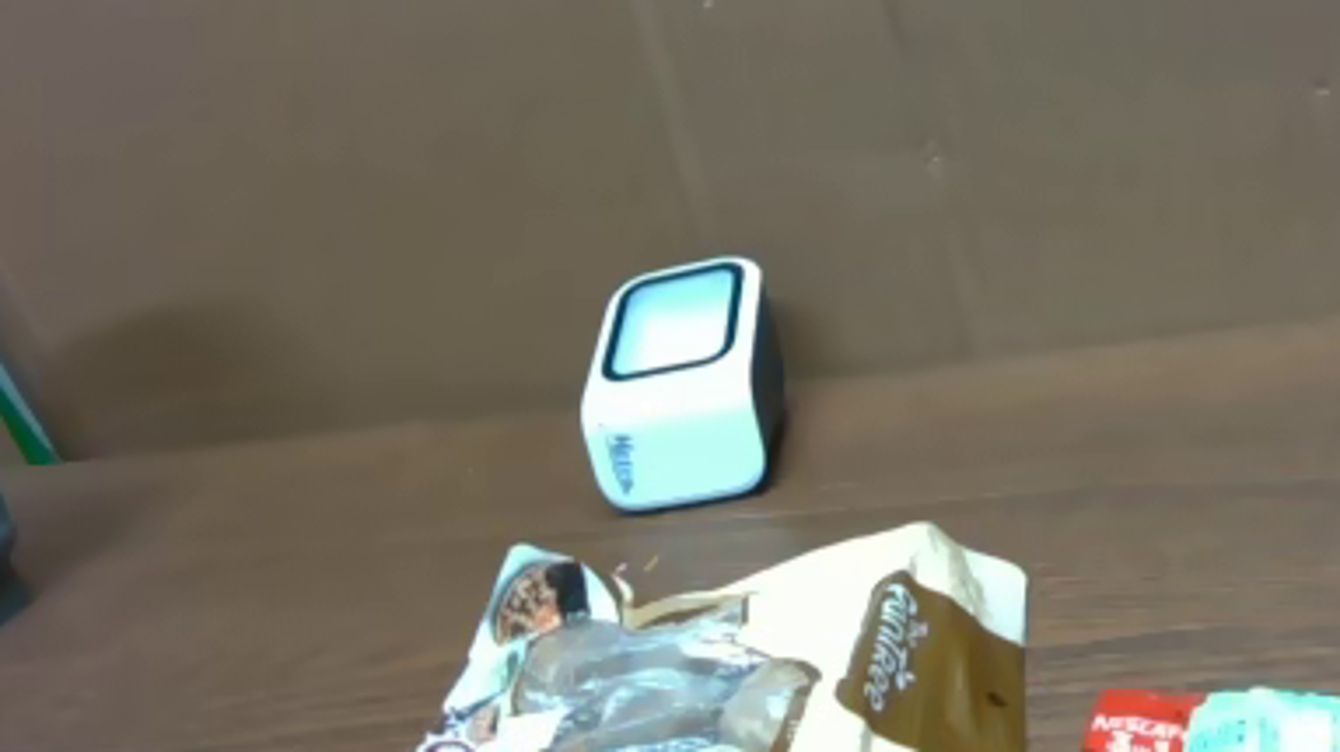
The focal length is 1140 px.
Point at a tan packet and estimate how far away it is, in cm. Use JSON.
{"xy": [781, 715], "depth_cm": 34.9}
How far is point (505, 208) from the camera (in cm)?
71.6
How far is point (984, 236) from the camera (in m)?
0.622
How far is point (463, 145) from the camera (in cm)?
70.2
